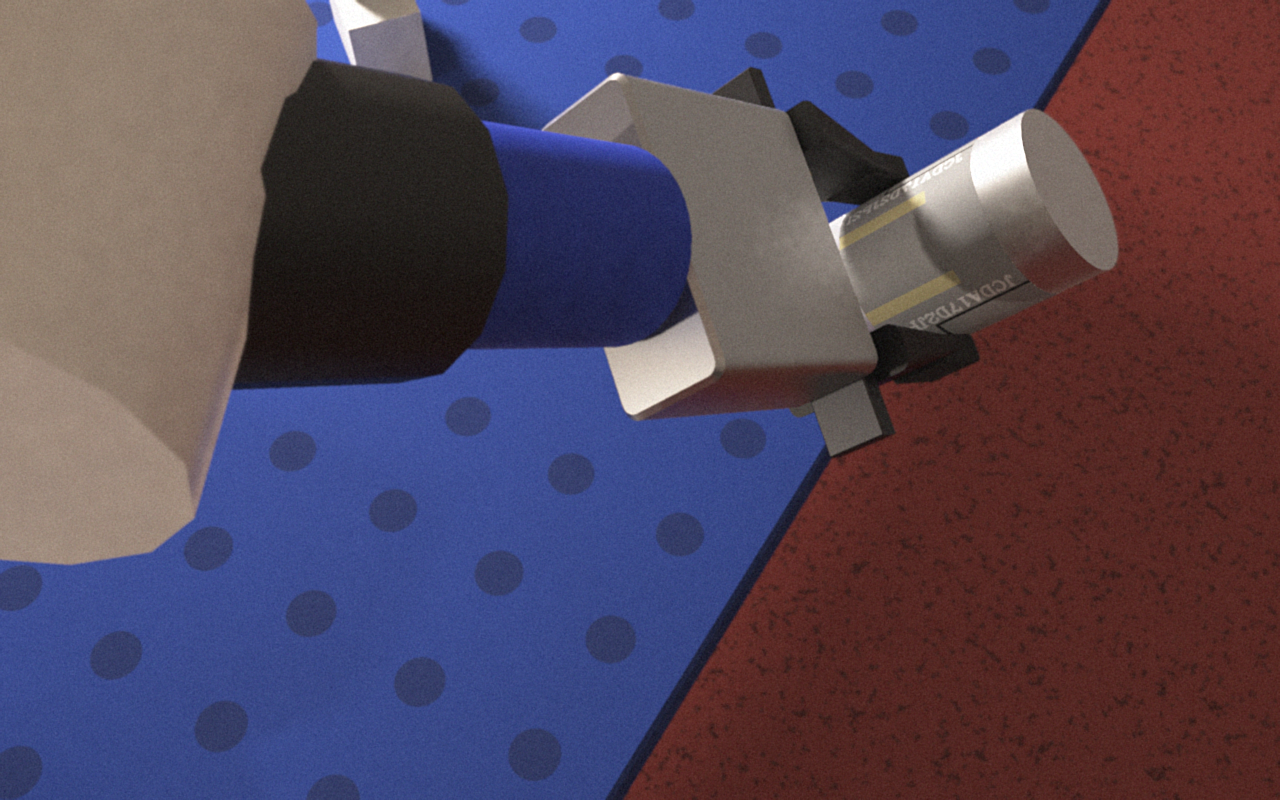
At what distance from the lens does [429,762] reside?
0.478m

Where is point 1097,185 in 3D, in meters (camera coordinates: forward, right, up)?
(0.361, 0.128, 0.060)

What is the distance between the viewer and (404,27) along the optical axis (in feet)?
2.048

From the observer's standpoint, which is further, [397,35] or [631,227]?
[397,35]

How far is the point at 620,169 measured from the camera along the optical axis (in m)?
0.250

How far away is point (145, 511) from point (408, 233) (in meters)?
0.058

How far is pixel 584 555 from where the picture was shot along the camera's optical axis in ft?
1.714

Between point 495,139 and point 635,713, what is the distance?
1.016ft

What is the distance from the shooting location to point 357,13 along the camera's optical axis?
619 mm

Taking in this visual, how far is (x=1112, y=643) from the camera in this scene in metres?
1.396

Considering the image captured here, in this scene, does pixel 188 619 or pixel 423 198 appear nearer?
pixel 423 198

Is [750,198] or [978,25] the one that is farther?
[978,25]

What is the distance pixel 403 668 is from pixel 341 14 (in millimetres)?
318

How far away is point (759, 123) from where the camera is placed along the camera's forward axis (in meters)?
0.308

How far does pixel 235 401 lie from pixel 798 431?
24.4cm

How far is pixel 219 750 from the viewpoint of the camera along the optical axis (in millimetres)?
480

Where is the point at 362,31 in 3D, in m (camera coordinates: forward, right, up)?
(0.617, -0.133, 0.177)

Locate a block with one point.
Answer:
[383, 35]
